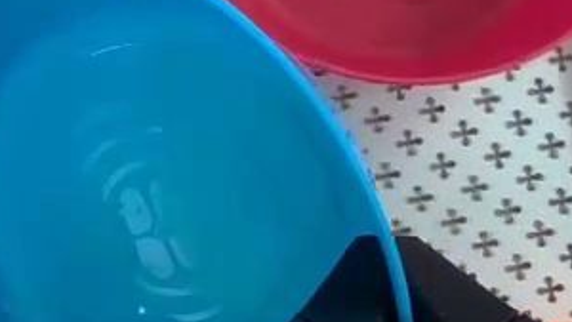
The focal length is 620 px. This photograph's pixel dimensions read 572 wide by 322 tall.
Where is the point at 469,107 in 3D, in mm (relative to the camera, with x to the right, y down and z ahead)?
(53, -15, 174)

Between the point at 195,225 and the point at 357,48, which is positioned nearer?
the point at 195,225

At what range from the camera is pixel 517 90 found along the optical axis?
0.568ft

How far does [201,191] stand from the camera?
0.443 feet

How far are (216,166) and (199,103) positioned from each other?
1.4 centimetres

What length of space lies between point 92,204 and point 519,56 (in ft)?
0.321

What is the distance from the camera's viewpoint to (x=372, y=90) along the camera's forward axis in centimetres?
17.6

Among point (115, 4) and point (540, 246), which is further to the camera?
point (540, 246)

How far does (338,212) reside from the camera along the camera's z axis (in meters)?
0.121

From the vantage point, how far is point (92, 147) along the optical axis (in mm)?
137

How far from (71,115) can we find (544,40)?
102mm

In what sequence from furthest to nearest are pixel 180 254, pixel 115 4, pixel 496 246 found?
pixel 496 246 → pixel 180 254 → pixel 115 4

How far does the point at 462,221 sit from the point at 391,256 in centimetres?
9.5

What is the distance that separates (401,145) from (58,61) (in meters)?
0.093

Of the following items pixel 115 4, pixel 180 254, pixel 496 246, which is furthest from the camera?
pixel 496 246

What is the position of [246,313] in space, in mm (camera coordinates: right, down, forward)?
(-8, 33, 137)

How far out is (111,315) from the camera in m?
0.144

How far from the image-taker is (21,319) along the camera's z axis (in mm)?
146

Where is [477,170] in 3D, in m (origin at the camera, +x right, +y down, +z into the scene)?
(0.055, 0.003, 0.173)

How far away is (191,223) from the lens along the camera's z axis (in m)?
0.138

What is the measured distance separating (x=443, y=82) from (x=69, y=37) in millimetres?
75

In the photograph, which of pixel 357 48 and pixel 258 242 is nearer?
pixel 258 242

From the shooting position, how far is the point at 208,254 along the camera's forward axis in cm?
13.8
